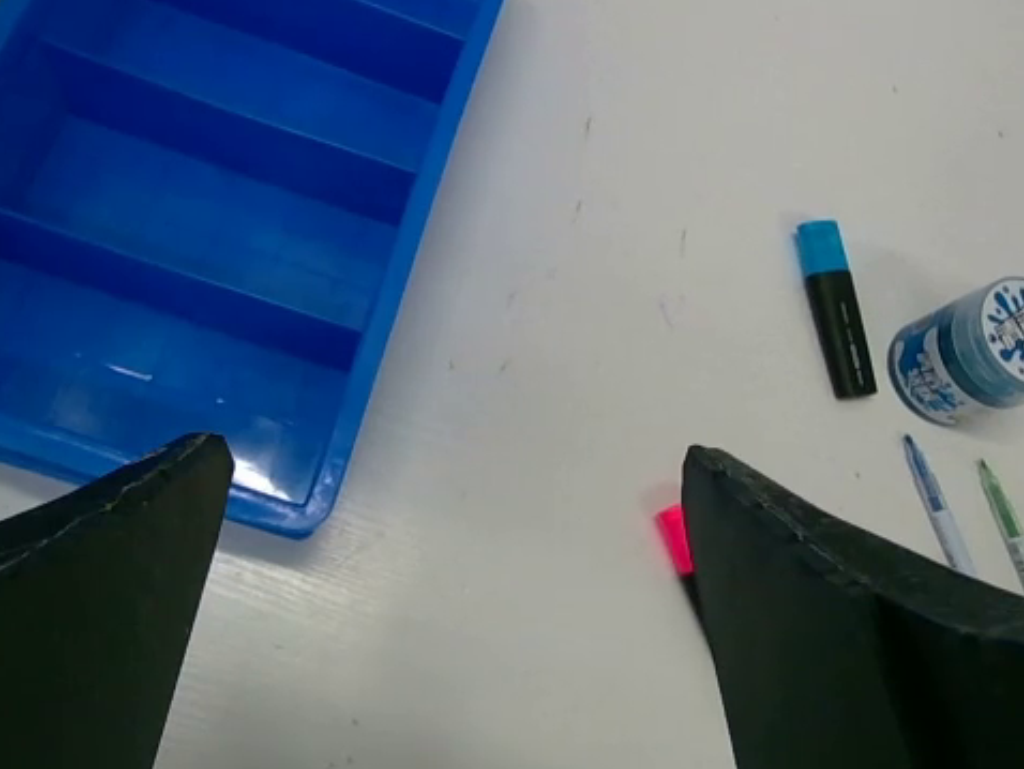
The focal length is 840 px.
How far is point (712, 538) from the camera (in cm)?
12.9
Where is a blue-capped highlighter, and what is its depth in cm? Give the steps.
Pixel: (830, 283)
Endpoints: (813, 221), (857, 397)
Apparent size = sqrt((857 - 813)**2 + (397 - 221)**2) = 181 px
Physical size ~ 10.5 cm
Distance from the camera = focal length * physical size / apparent size = 840 * 10.5 / 181 = 48.7 cm
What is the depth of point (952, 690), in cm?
6.3
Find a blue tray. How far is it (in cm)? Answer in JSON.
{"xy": [144, 230], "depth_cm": 41.4}
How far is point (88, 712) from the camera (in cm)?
10.1
